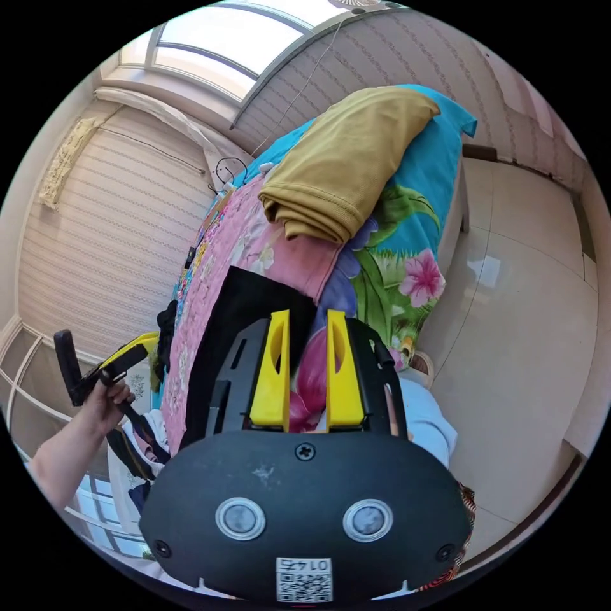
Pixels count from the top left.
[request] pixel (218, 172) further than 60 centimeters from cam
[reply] yes
